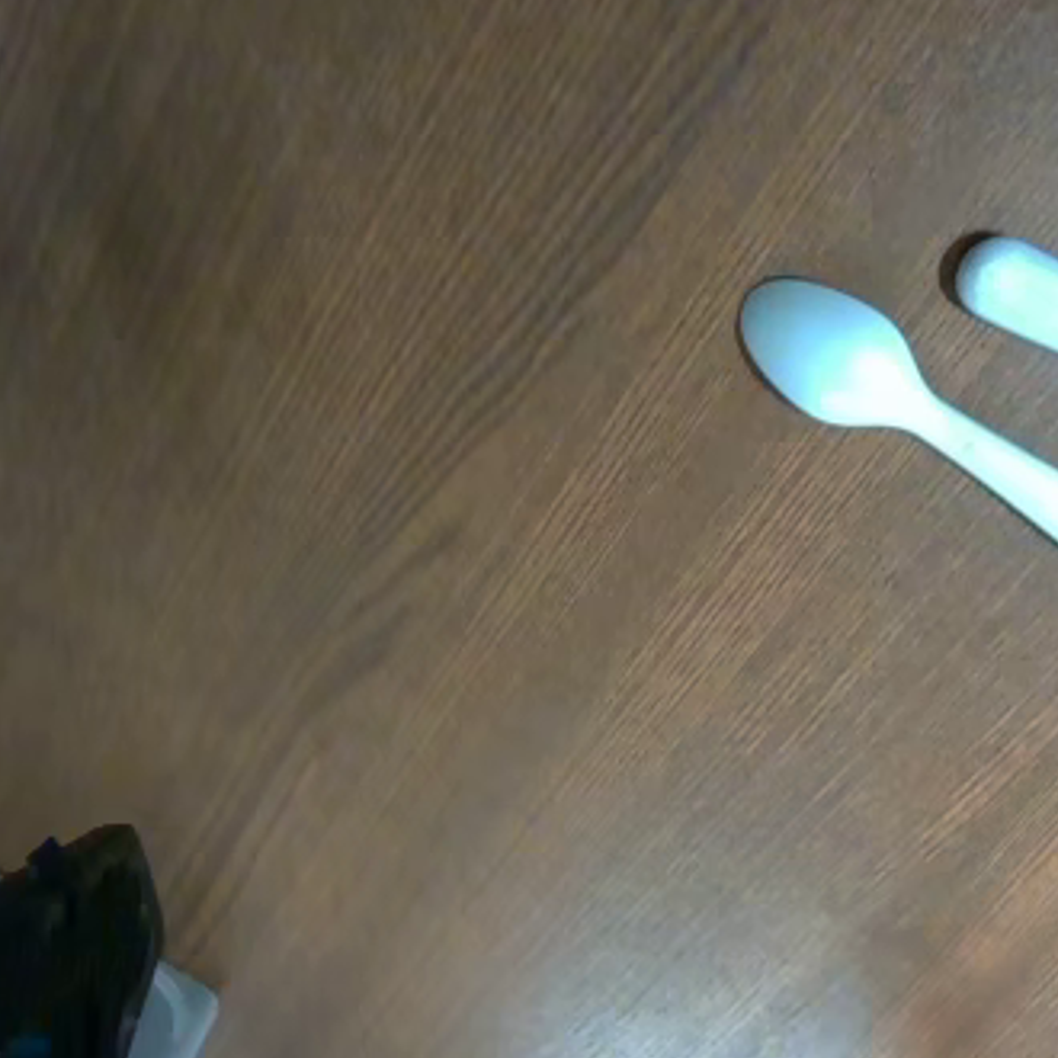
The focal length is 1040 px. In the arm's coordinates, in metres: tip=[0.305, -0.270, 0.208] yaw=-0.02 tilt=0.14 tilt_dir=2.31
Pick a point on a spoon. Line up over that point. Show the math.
Spoon: at (828, 347)
Spot straight below the gripper: (736, 383)
Gap right in the picture ~ 0.026 m
Gap up in the picture ~ 0.014 m
Picture right, in the arm's axes = (cos(yaw), sin(yaw)) = (cos(-0.02), sin(-0.02)) = (1.000, -0.020)
Picture up, in the arm's axes = (-sin(yaw), cos(yaw)) = (0.020, 1.000)
Move = gap right * picture right + gap up * picture up = 0.026 * (1.000, -0.020) + 0.014 * (0.020, 1.000) = (0.026, 0.013) m
Goal = tip + move = (0.305, -0.270) + (0.026, 0.013) = (0.331, -0.257) m
Length of the move = sqrt(0.026**2 + 0.013**2) = 0.029 m
Lined up before the move (within 0.02 m)? 0.029 >= 0.02, so no
